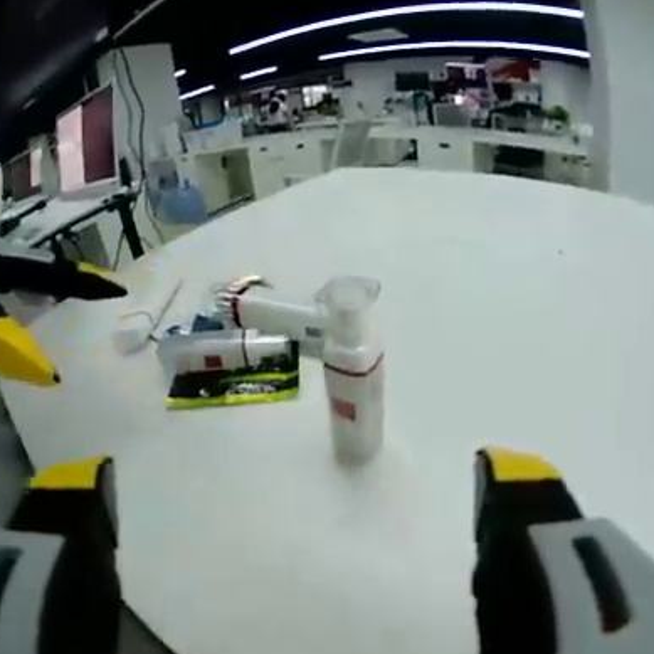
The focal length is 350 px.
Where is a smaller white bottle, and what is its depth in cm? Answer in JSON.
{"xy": [352, 345], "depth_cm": 17.2}
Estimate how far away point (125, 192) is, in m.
0.65
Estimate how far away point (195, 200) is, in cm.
346.8
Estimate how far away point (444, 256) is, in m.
0.46
